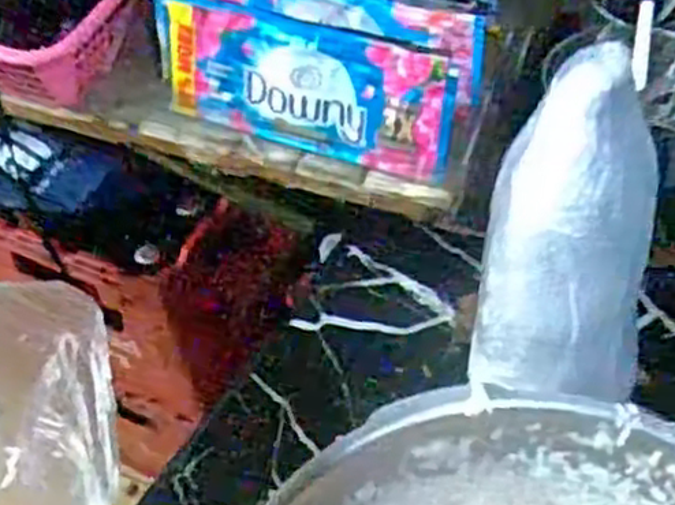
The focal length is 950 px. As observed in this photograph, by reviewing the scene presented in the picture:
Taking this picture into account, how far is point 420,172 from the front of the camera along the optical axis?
70.0 centimetres

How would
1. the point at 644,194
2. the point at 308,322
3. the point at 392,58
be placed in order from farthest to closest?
the point at 308,322 > the point at 392,58 > the point at 644,194

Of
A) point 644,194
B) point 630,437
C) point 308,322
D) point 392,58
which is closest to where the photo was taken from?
point 630,437

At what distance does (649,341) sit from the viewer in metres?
0.691

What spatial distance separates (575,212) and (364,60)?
0.252 m

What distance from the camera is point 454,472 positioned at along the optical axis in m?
0.484

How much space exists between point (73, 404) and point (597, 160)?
0.275 m

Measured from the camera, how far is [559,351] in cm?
55.0

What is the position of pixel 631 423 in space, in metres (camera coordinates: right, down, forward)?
(0.137, 0.080, 0.441)

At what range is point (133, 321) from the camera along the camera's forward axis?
1.025m

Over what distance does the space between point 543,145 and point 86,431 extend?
0.863 feet

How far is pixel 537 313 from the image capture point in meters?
0.529

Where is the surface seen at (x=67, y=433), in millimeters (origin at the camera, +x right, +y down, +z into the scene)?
(-94, 63, 330)

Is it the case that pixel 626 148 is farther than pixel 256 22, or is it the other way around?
pixel 256 22

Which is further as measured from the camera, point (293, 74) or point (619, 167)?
point (293, 74)

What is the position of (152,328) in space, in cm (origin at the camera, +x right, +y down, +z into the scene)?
(-20.1, 8.3, 103.1)

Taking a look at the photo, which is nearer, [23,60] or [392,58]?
[392,58]

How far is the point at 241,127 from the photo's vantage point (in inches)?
29.84

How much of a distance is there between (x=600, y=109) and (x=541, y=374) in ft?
0.584

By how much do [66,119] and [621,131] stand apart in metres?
0.495

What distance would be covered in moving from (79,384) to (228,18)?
43.9cm

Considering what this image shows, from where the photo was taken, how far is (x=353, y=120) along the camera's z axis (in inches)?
27.91

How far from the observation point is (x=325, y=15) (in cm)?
69.1
